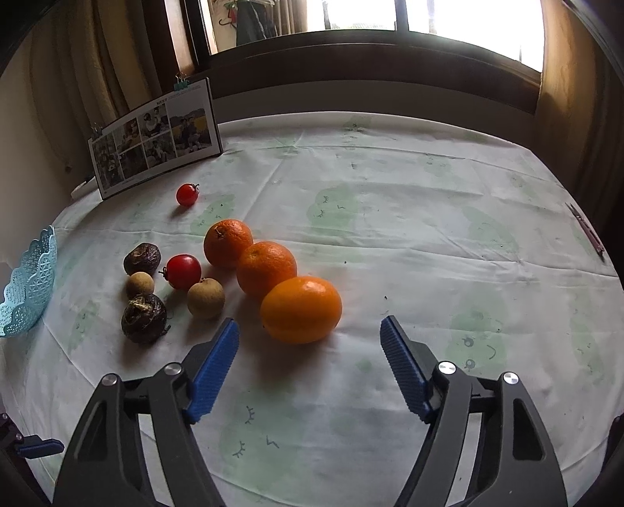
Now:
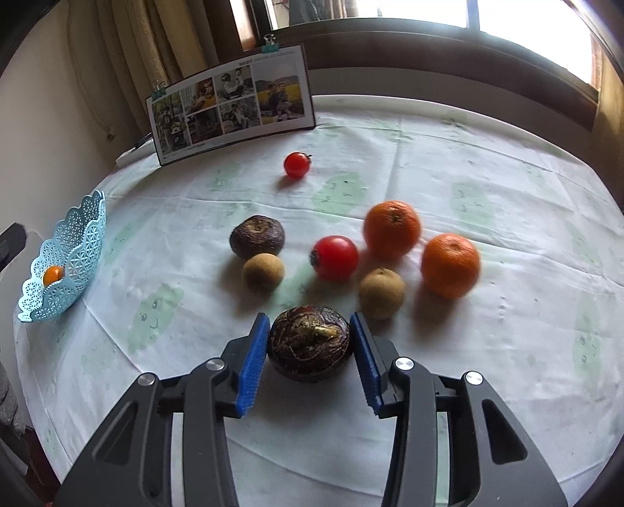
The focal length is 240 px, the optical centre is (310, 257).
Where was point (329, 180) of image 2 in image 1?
[210, 205]
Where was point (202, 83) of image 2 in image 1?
[129, 123]
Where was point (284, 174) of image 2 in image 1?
[178, 204]
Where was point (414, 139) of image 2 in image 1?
[301, 152]
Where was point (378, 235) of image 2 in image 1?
[209, 251]
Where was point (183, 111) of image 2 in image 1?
[116, 150]
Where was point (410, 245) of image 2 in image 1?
[238, 255]
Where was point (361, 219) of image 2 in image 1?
hidden
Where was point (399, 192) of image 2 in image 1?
[261, 208]
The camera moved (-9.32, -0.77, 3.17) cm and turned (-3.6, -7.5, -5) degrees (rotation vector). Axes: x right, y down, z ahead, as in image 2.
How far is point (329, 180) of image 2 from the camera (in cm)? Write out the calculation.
Same point in image 1: (210, 205)
Lens distortion: too large to triangulate
Estimated depth ≈ 22.7 cm
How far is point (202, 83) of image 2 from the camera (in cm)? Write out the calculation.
Same point in image 1: (129, 123)
Lens distortion: too large to triangulate
Estimated depth ≈ 28.4 cm
